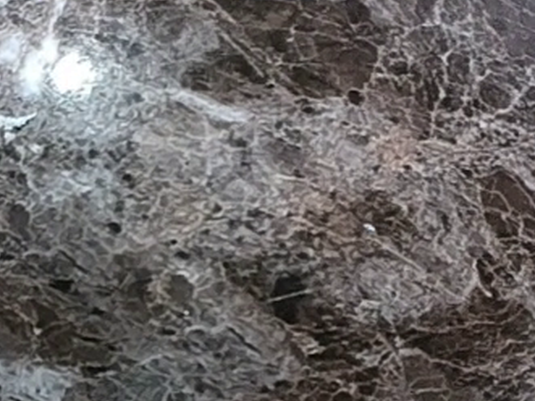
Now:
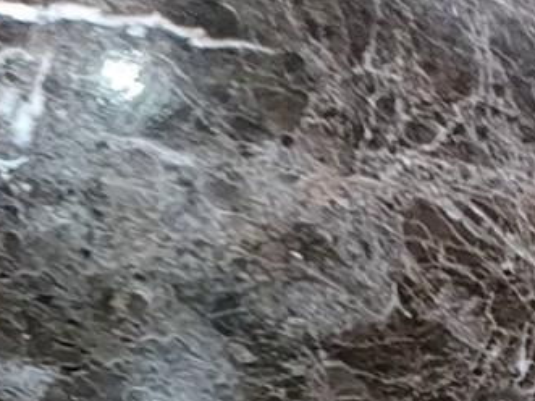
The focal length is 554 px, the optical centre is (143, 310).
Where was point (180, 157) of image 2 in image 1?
[230, 112]
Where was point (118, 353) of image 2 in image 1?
[156, 348]
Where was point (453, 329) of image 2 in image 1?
[533, 309]
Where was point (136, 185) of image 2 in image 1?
[177, 144]
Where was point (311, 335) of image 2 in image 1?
[386, 320]
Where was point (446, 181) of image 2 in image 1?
[523, 149]
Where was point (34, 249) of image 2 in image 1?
[47, 224]
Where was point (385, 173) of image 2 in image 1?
[461, 137]
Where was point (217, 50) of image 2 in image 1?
out of view
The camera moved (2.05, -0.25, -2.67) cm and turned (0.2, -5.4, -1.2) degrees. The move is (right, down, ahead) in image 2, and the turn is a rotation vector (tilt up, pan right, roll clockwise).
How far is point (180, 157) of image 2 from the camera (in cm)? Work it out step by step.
Same point in image 1: (230, 112)
Lens distortion: too large to triangulate
Estimated depth ≈ 13.6 cm
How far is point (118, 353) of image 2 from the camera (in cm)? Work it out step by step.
Same point in image 1: (156, 348)
Lens distortion: small
With the camera's turn undone = (156, 348) rotated by (-0.2, 5.4, 1.2) degrees = (208, 351)
Parallax in x = 208 − 118 = 90 px
Pixels from centre = 208 − 143 = 65 px
Depth = (focal length × move right − pixels from centre × move ahead) / parallax = (554 × 2.05 − 65 × (-2.67)) / 90 = (1135.7 − (-173.55)) / 90 = 1309.25 / 90 = 14.5 cm
